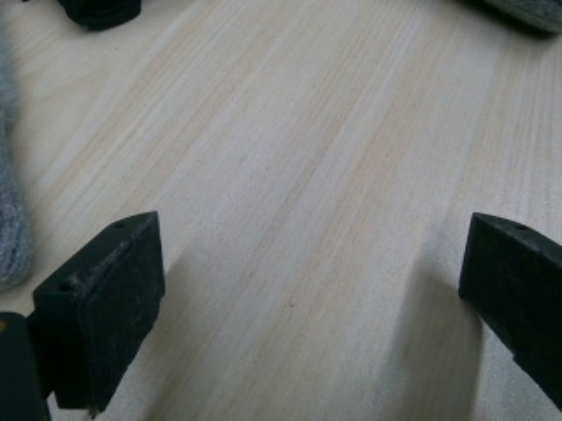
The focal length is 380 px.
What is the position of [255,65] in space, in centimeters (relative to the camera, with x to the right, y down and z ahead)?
(-1.0, -5.6, 14.6)

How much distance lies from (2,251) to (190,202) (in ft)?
0.17

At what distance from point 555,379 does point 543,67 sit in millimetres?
131

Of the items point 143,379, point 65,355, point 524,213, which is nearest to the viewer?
point 65,355

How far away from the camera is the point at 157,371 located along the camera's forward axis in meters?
0.10

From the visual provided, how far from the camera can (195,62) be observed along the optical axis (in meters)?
0.15

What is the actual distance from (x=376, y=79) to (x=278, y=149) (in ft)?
0.16

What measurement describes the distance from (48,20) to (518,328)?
19.5cm

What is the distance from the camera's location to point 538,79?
0.14 metres

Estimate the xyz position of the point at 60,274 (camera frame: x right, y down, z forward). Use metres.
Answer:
(-0.037, 0.011, 0.063)

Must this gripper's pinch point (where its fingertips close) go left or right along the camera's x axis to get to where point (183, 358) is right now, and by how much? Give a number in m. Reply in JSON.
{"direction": "left", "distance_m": 0.034}

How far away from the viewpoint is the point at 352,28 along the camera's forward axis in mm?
157

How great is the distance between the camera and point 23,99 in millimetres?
137

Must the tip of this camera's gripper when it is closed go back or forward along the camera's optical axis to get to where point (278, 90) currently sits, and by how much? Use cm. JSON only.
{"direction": "forward", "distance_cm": 2.7}

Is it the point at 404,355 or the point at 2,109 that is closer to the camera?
the point at 404,355

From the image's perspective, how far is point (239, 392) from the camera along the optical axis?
9.4 centimetres

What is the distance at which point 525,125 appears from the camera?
13.5cm

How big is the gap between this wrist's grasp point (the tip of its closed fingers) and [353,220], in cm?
1.4

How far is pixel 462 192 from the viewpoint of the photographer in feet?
0.40

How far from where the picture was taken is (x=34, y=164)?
124mm

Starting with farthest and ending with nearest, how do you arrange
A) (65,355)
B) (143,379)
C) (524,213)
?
(524,213) > (143,379) > (65,355)

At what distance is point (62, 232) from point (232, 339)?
61 mm

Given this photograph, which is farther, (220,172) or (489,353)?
(220,172)

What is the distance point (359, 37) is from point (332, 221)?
8.5cm

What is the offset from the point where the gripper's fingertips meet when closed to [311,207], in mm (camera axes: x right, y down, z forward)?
(0, -8, 5)

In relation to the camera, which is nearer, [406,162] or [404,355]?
[404,355]

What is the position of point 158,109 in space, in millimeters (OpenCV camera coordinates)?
(-44, -36, 136)
